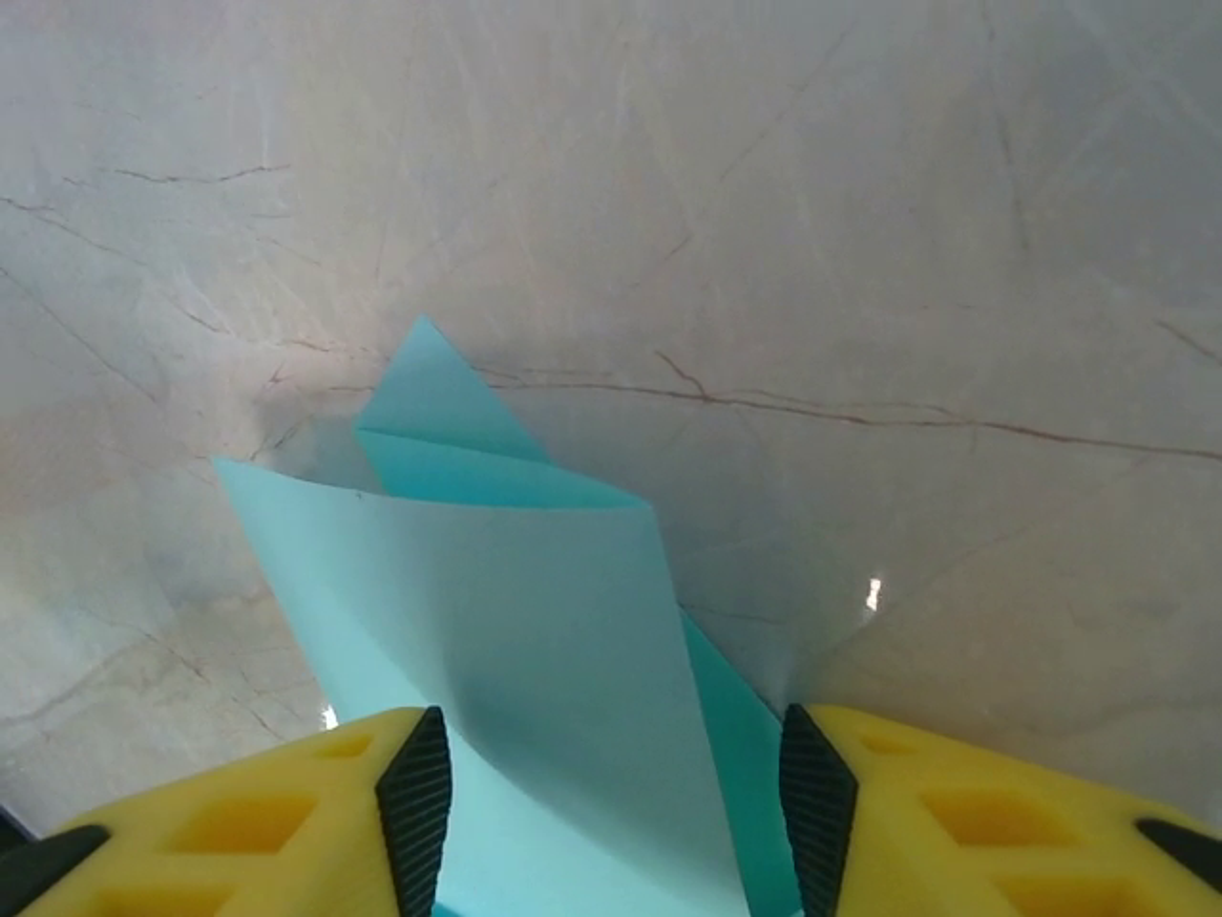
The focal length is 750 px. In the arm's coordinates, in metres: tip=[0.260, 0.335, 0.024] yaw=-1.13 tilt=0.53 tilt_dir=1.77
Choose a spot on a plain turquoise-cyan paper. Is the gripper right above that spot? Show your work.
Plain turquoise-cyan paper: pixel (493, 591)
Going straight down, the gripper lands at: (638, 715)
Offset right in the picture ≈ -0.022 m
Offset up in the picture ≈ 0.012 m
Picture right, in the arm's axes = (cos(yaw), sin(yaw)) = (cos(-1.13), sin(-1.13)) = (0.427, -0.904)
Picture up, in the arm's axes = (-sin(yaw), cos(yaw)) = (0.904, 0.427)
Move = offset right · picture right + offset up · picture up = -0.022 · (0.427, -0.904) + 0.012 · (0.904, 0.427) = (0.001, 0.025) m
Target = tip + move = (0.260, 0.335) + (0.001, 0.025) = (0.261, 0.360) m
Length of the move = √(0.001² + 0.025²) = 0.025 m
Lined up (within 0.02 m)? 0.025 ≥ 0.02, so no
